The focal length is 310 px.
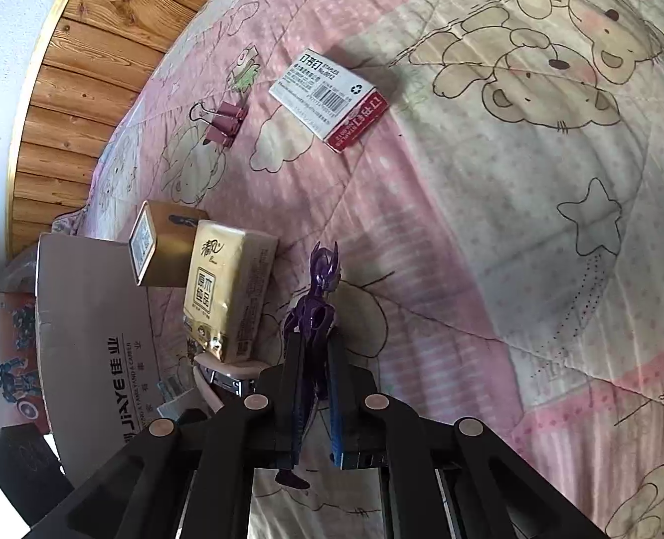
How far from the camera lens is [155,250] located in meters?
0.168

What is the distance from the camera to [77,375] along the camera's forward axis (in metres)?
0.180

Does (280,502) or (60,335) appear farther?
(60,335)

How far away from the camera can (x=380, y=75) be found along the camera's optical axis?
0.136 m

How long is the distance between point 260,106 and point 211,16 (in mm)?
253

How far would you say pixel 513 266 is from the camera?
100 mm

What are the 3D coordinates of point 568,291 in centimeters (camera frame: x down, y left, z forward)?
(0.8, -8.6, 8.7)

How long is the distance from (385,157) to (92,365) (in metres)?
0.275

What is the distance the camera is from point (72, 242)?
0.214 meters

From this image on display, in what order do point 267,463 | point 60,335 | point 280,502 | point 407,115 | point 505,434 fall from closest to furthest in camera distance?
1. point 267,463
2. point 505,434
3. point 407,115
4. point 280,502
5. point 60,335

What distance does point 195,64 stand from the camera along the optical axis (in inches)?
10.63

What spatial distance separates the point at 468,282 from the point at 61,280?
309mm

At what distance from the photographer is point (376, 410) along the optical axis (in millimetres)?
75

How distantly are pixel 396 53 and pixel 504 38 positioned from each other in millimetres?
59

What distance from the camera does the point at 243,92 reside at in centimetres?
20.4

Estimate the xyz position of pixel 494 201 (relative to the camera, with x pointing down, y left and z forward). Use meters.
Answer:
(-0.026, -0.063, 0.105)

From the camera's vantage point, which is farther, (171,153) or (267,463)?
(171,153)

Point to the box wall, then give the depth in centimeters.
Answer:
(99, 352), 20.7 centimeters
